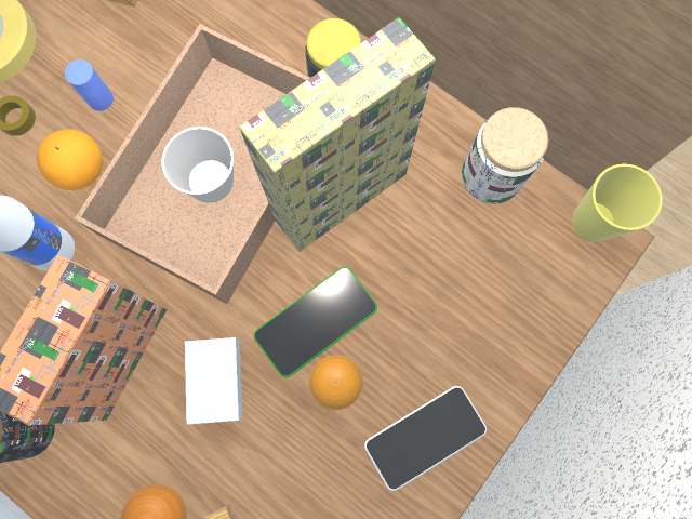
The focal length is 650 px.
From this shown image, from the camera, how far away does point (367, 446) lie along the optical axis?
2.616ft

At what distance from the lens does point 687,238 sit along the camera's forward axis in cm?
154.6

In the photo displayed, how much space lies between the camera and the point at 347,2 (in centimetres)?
156.5

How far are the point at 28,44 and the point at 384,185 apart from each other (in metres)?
0.535

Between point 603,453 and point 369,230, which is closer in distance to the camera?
point 603,453

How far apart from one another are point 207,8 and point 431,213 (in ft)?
1.450

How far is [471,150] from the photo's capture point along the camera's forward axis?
80.5 centimetres

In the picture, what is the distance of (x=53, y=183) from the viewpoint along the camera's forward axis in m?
0.832

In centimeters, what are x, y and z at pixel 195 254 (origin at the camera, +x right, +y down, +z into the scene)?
(-19.9, -0.6, 85.5)

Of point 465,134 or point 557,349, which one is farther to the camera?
point 465,134

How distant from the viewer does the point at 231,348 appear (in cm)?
79.9

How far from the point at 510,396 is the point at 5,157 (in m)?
0.745

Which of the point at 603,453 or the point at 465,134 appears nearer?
the point at 603,453

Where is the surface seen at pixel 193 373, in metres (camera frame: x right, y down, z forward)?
(-0.187, 0.139, 0.792)

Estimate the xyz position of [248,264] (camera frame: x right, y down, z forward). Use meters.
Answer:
(-0.127, 0.006, 0.846)

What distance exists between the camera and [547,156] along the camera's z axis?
1546 millimetres

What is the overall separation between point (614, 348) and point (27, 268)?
2.692 feet

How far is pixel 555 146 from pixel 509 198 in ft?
2.308

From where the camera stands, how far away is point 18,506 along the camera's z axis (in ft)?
2.593

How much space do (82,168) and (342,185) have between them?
1.131ft

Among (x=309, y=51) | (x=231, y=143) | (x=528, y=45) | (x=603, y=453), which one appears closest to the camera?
(x=603, y=453)

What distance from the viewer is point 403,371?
2.707ft

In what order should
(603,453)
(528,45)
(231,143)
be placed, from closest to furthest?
(603,453)
(231,143)
(528,45)
